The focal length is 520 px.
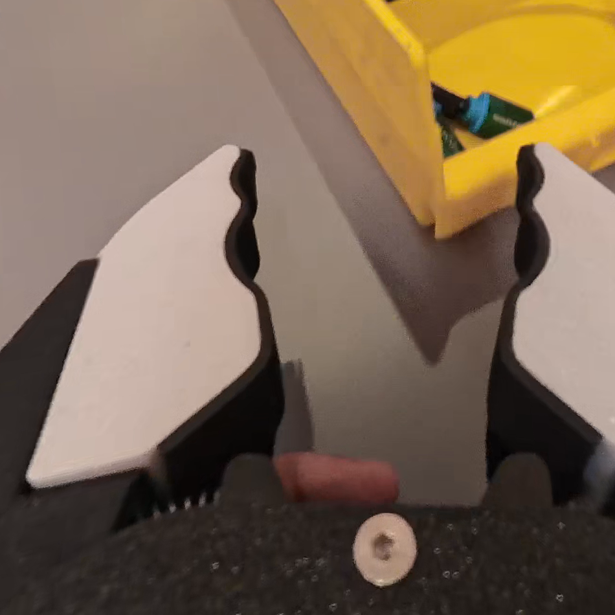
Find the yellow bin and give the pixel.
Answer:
(364, 35)

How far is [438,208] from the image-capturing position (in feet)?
0.54

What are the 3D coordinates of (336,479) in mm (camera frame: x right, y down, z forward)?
(11, 50, 181)

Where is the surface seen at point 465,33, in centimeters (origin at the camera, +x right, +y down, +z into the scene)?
(8.4, -14.6, 24.5)

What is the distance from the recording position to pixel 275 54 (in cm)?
25.7

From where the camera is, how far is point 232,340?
80 millimetres

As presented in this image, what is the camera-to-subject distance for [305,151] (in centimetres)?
23.1

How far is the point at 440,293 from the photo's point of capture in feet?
0.65

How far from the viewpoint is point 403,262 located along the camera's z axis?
20.6 centimetres

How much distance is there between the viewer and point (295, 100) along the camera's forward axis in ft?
0.80

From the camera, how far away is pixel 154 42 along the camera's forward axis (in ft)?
0.88
